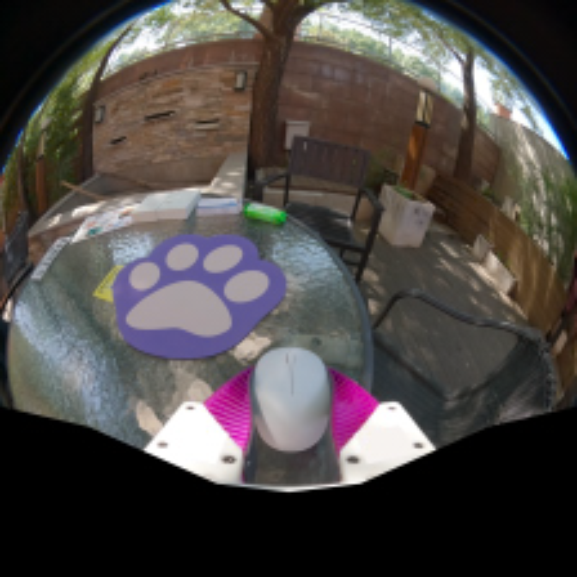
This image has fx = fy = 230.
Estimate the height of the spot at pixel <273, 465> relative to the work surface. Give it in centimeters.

0.0 centimeters

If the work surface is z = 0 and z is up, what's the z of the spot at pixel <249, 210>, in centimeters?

1.9 centimeters

